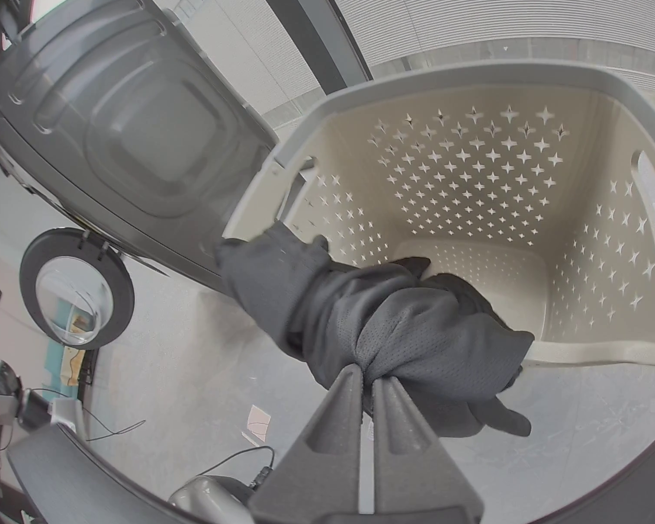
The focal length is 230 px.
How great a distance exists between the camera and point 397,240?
49.0 cm

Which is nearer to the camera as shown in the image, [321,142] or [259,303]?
[259,303]

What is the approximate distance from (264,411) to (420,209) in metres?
0.610

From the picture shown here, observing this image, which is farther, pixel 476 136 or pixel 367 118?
pixel 367 118

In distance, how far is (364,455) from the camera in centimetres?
35.1

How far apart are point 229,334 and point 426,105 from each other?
0.795m

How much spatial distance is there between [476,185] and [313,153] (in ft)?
0.804

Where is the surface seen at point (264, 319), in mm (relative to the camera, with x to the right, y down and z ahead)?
(-46, 41, 161)

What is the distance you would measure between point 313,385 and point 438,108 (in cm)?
56.1

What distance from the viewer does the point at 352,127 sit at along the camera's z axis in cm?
28.4

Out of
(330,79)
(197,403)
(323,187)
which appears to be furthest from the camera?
(197,403)

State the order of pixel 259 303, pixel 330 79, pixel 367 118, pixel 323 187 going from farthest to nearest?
pixel 330 79, pixel 323 187, pixel 367 118, pixel 259 303

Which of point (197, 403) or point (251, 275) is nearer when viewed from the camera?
point (251, 275)

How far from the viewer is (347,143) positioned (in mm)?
303

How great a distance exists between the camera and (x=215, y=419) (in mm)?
597

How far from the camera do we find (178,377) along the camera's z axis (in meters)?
0.790

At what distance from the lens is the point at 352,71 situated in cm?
46.5

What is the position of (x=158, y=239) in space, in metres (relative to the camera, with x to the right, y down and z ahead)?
(-0.295, -0.035, 0.345)

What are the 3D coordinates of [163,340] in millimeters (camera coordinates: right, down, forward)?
(-822, 394, 977)

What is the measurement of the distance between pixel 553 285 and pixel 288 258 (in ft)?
1.423

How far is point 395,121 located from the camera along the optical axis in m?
0.252

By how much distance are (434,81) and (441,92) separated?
0.015 m

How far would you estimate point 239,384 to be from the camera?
23.70 inches
